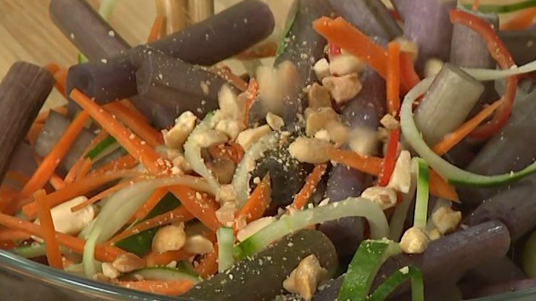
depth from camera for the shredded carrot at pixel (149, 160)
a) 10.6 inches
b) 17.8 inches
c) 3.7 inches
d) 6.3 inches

b

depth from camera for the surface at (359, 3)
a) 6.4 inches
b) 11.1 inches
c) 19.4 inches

c

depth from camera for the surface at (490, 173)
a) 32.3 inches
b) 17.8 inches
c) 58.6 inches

b

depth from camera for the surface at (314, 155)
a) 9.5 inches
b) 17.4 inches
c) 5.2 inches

b

